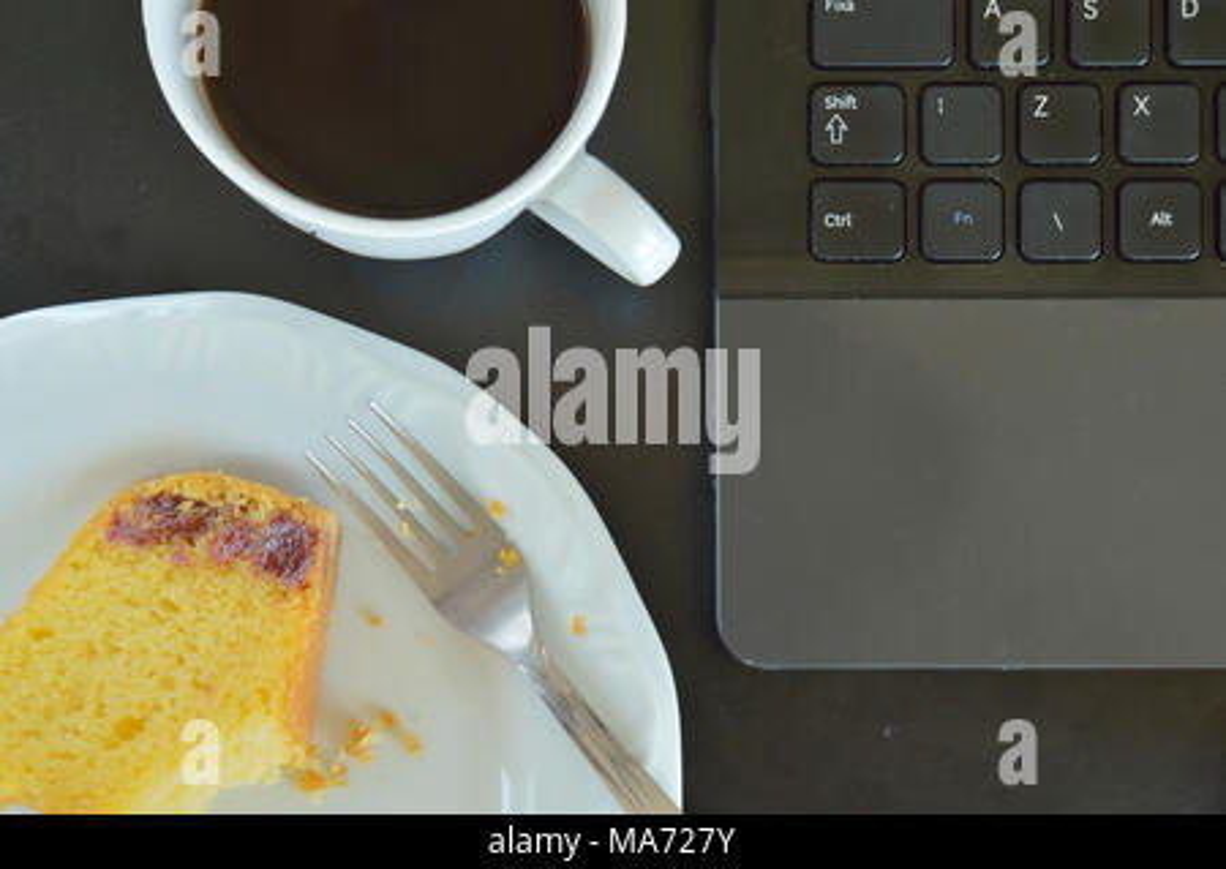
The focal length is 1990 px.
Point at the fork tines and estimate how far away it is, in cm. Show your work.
Location: (410, 510)
Opposite edges: (333, 437), (456, 554)
Apparent size = √((456 - 333)² + (554 - 437)²) = 170 px
Actual size ≈ 3.3 cm
Depth = focal length × actual size / apparent size = 1990 × 3.3 / 170 = 38.6 cm
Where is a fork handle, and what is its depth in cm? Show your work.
Location: (598, 739)
Opposite edges: (532, 657), (657, 813)
Apparent size = √((657 - 532)² + (813 - 657)²) = 200 px
Actual size ≈ 3.7 cm
Depth = focal length × actual size / apparent size = 1990 × 3.7 / 200 = 36.8 cm
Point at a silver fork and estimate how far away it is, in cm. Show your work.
Location: (483, 589)
Opposite edges: (352, 420), (657, 813)
Apparent size = √((657 - 352)² + (813 - 420)²) = 497 px
Actual size ≈ 9.5 cm
Depth = focal length × actual size / apparent size = 1990 × 9.5 / 497 = 38.0 cm
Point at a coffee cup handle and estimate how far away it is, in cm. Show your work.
Location: (608, 222)
Opposite edges: (554, 181), (668, 268)
Apparent size = √((668 - 554)² + (268 - 181)²) = 143 px
Actual size ≈ 2.6 cm
Depth = focal length × actual size / apparent size = 1990 × 2.6 / 143 = 36.2 cm
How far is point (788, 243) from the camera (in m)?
0.376
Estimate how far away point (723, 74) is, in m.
0.379
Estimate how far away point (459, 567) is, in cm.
38.0
